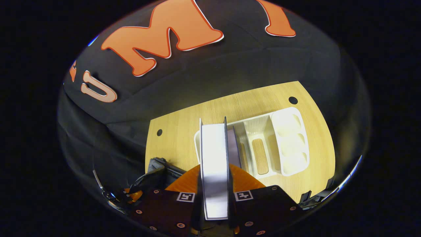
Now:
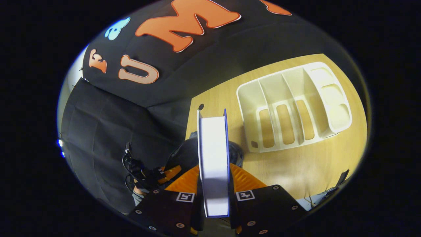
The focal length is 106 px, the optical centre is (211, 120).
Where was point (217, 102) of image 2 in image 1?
[176, 129]
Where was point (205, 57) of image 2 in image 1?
[167, 83]
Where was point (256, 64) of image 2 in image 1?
[220, 93]
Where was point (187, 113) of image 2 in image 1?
[145, 135]
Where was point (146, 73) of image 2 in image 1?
[105, 93]
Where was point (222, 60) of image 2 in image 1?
[185, 88]
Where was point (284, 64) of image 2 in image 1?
[252, 95]
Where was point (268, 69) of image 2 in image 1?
[233, 100]
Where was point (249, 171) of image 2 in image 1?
hidden
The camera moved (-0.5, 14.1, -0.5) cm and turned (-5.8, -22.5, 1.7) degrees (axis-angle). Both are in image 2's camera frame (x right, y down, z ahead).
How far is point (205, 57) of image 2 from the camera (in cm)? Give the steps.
In image 1: (167, 83)
Lens distortion: too large to triangulate
Depth by eye ≈ 45.2 cm
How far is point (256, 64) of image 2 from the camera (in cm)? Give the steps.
In image 1: (220, 93)
Lens distortion: too large to triangulate
Depth by eye ≈ 48.6 cm
